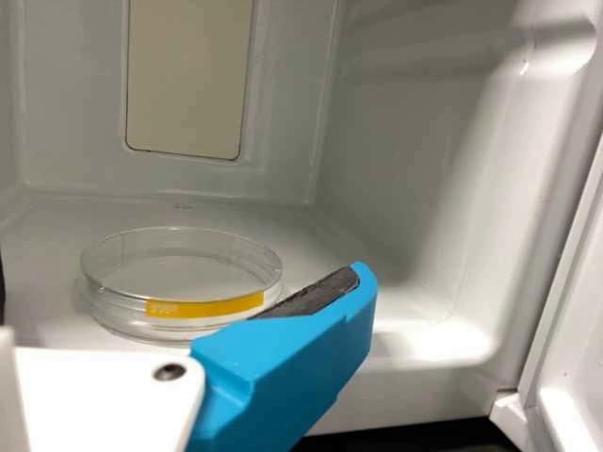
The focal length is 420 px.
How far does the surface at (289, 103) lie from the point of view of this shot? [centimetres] Depth: 40.7cm.
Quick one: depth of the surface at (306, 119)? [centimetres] Approximately 41.4cm.
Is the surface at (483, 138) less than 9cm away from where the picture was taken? nope
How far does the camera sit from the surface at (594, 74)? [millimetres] About 155mm from the camera.
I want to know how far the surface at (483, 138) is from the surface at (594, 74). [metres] approx 0.055m
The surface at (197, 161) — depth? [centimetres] Estimated at 38.0cm.
